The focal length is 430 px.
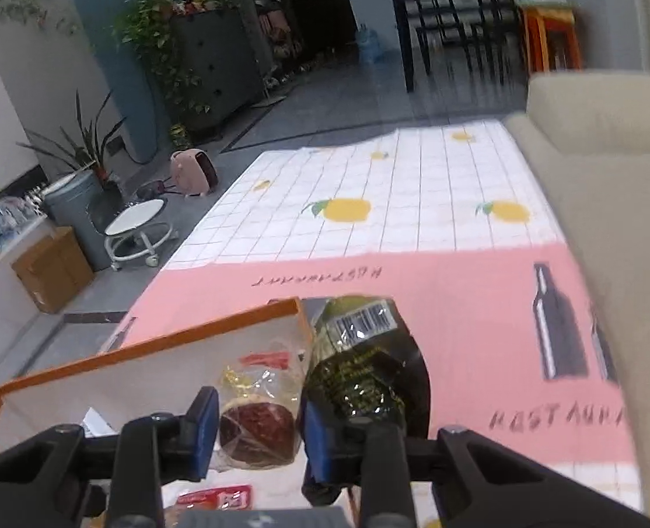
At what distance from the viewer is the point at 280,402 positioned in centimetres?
12.9

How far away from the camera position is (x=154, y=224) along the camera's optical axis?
1.62 metres

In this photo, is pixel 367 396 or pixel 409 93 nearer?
pixel 367 396

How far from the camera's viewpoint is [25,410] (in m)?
0.32

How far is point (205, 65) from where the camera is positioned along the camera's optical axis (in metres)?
2.87

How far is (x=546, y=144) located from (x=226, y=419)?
84.3 cm

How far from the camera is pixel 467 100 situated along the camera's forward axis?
255.7 centimetres

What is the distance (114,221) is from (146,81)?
5.113ft

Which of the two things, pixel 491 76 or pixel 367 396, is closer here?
pixel 367 396

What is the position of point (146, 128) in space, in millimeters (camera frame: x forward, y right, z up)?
(2664, -1166, 934)

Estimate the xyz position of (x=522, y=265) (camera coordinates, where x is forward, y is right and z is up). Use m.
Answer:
(0.469, 0.229, 0.002)

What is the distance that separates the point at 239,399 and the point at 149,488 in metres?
0.07

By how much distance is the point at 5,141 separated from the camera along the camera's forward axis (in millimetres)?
1596

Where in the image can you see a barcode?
(365,324)

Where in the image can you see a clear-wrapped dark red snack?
[255,430]

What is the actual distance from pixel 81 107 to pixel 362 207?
7.069ft

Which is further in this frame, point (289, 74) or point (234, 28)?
point (289, 74)

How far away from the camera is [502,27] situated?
2701mm

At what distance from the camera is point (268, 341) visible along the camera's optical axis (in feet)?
1.08
